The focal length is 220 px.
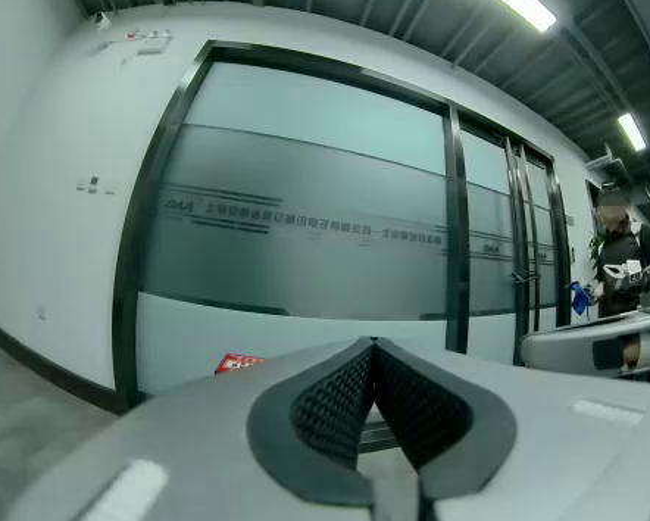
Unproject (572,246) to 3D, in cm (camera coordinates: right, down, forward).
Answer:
(271.3, -4.7, 154.2)

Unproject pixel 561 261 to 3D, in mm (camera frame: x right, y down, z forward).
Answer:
(2452, 107, 1555)

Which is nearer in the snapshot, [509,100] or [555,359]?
[555,359]

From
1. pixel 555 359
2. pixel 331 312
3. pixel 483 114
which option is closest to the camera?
pixel 555 359

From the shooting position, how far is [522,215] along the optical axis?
1482 mm

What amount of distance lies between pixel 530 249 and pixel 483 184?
2.475ft

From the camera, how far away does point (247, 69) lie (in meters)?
1.315

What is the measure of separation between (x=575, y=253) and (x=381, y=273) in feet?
7.964

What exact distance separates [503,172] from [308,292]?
2033 mm

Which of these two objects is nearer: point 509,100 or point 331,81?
point 331,81

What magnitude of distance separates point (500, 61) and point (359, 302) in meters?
2.926

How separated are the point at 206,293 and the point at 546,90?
402.9cm

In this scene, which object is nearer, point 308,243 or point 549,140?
point 308,243

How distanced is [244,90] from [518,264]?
2.584 metres

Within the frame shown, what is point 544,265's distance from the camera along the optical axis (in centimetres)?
151.9

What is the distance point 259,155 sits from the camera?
1.289 m

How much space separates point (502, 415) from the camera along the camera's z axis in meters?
0.040

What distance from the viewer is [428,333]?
1338 mm

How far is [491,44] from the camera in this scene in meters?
1.212

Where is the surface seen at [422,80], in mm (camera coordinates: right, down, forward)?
(815, -1604, 1450)

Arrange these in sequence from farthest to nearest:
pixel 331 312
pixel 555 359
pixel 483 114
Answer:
pixel 483 114
pixel 331 312
pixel 555 359

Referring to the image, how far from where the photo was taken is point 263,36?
1.286 metres

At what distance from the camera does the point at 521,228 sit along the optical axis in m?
1.476
